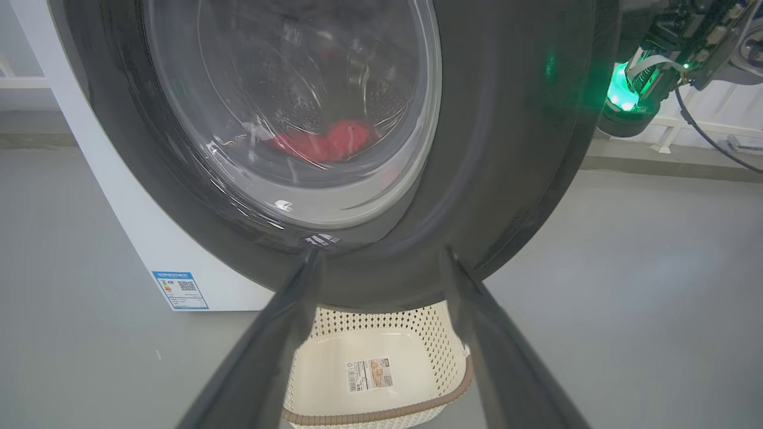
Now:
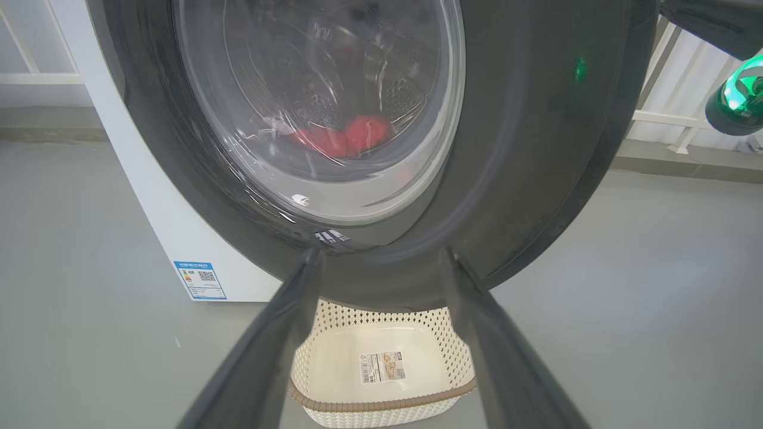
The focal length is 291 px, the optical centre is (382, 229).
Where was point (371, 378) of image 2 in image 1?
[357, 386]
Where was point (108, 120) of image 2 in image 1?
[77, 127]
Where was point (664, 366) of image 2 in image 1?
[650, 365]
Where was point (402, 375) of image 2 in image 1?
[389, 382]
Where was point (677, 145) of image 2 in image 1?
[660, 145]
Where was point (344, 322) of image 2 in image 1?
[330, 329]
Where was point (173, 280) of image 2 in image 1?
[152, 291]
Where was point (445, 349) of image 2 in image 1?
[433, 354]
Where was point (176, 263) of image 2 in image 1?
[155, 273]
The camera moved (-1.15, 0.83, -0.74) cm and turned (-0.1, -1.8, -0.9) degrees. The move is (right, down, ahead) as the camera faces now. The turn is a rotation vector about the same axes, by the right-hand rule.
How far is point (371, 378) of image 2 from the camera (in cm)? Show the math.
Match in image 1: (357, 386)
Lens distortion: small
With the camera's turn undone = (357, 386) rotated by (0.1, 1.8, 0.9) degrees = (364, 385)
Disparity in x = 364 - 371 = -7 px, too small to triangulate
Depth by eye ≈ 51.9 cm
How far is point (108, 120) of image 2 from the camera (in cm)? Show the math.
Match in image 1: (77, 127)
Lens distortion: too large to triangulate
Depth by eye ≈ 35.7 cm
